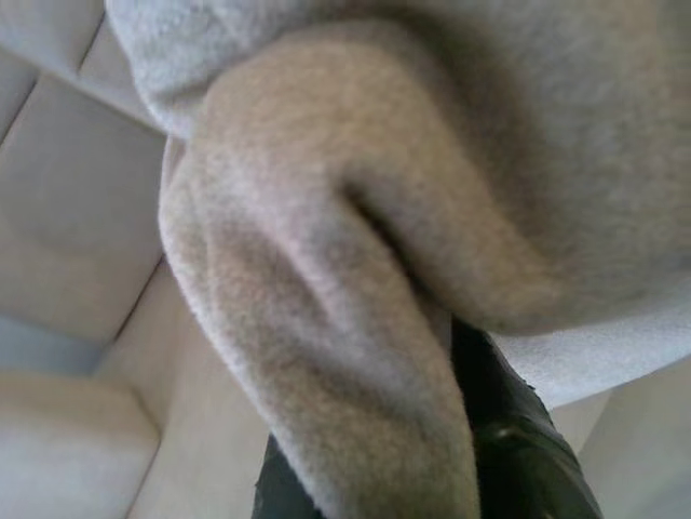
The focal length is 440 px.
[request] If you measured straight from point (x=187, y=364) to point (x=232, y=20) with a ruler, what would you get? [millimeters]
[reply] 995mm.
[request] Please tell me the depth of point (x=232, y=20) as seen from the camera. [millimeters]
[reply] 61mm.
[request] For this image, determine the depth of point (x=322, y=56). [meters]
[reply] 0.061m.
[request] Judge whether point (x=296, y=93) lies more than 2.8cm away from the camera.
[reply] Yes.
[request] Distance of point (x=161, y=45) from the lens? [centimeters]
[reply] 6.2cm.
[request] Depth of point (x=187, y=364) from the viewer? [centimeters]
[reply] 95.9cm.
